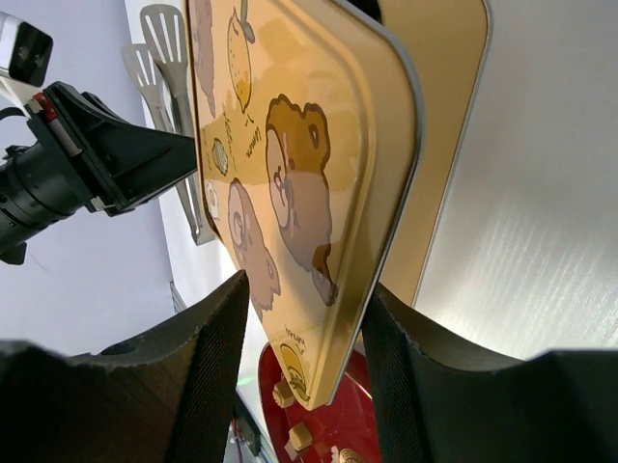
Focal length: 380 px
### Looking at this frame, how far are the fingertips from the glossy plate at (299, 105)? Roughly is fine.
The glossy plate at (299, 105) is 3in away.

